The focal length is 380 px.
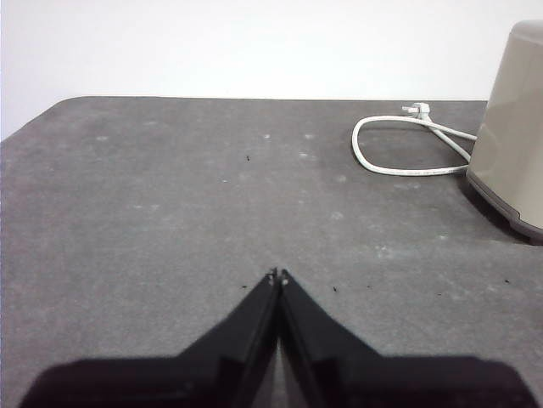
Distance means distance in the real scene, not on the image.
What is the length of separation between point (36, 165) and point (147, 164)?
134 millimetres

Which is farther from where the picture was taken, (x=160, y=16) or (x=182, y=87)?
(x=182, y=87)

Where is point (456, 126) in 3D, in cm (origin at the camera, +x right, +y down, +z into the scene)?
(30.0, -13.1, 64.8)

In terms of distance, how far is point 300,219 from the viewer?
0.398m

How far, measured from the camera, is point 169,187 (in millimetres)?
446

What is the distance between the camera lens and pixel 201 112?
0.670m

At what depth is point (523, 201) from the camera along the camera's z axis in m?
0.358

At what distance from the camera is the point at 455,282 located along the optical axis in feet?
1.060

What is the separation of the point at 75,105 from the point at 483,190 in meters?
0.651

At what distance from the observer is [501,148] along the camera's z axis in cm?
38.6

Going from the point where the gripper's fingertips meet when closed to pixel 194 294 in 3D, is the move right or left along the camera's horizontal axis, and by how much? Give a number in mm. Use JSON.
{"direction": "left", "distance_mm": 65}

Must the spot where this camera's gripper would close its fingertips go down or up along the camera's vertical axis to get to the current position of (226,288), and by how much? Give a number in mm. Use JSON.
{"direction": "down", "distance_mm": 41}

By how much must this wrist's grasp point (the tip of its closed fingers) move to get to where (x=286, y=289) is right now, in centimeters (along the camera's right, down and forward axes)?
(0.3, -0.2, -1.9)

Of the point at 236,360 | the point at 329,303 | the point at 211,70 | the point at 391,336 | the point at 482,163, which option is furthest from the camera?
the point at 211,70

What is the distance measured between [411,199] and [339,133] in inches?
8.12

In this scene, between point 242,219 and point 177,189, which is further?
point 177,189

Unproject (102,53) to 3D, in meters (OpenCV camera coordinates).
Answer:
(-0.310, -0.266, 0.685)

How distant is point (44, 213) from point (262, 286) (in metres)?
0.360

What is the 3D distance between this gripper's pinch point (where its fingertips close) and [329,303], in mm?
179

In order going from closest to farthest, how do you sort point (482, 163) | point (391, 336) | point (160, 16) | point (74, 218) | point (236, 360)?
1. point (236, 360)
2. point (391, 336)
3. point (74, 218)
4. point (482, 163)
5. point (160, 16)

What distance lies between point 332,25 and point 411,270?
0.520 metres

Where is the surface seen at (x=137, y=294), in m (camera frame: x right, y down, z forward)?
(-0.110, 0.070, 0.302)

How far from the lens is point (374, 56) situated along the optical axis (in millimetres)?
726

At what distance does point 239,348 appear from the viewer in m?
0.082

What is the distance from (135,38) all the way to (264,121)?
275 mm

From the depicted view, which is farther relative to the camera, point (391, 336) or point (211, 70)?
point (211, 70)

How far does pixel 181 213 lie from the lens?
40.0 centimetres
